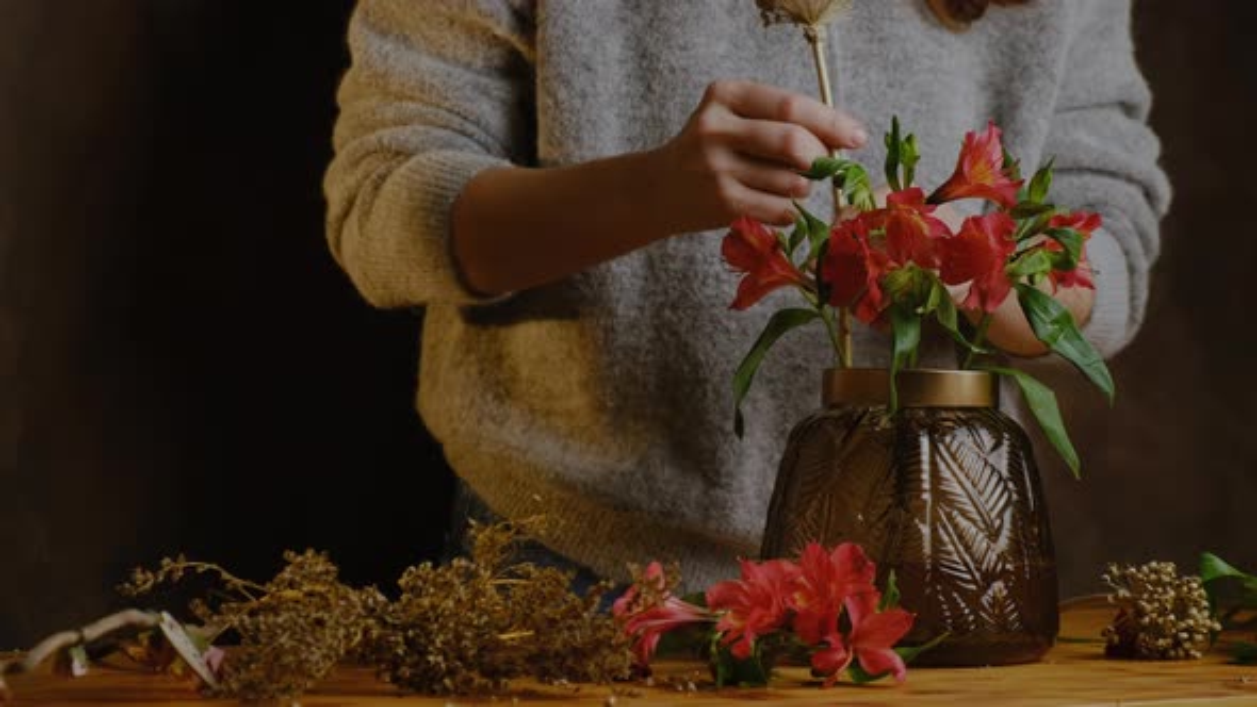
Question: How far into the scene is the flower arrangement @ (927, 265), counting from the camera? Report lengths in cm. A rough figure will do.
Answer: 184

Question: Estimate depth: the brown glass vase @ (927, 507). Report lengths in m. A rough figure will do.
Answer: 1.86

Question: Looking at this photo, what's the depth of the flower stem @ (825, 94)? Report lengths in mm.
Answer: 1968

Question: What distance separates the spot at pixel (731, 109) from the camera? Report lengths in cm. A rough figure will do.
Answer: 201

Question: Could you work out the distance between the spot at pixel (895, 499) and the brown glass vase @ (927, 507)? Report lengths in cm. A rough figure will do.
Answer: 2

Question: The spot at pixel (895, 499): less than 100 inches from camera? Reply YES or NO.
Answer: YES

